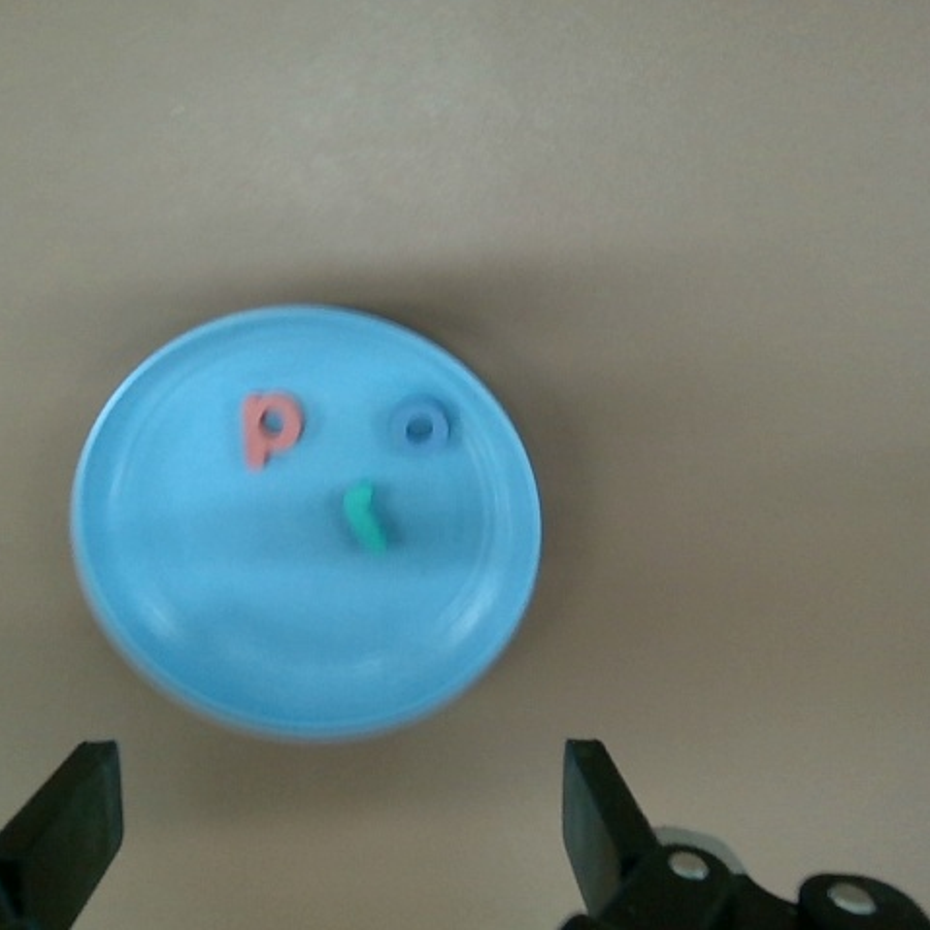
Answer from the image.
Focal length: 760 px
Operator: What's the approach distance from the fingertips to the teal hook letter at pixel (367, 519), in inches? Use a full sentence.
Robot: In the gripper's forward direction, the gap from the tips to the teal hook letter at pixel (367, 519) measures 6.7 inches.
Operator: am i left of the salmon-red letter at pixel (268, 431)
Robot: no
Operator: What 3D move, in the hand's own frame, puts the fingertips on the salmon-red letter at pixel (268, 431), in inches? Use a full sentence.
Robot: The hand-frame displacement from the fingertips to the salmon-red letter at pixel (268, 431) is 1.7 inches to the left, 2.6 inches up and 6.6 inches forward.
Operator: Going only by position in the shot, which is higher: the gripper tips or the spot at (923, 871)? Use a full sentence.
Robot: The gripper tips are higher in the shot.
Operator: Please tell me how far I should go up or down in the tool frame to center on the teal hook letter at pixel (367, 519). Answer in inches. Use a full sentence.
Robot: In gripper coordinates, the vertical correction needed to align with the teal hook letter at pixel (367, 519) is 1.1 inches up.
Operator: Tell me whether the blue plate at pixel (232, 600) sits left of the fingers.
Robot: yes
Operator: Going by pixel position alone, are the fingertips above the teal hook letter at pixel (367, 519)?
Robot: No.
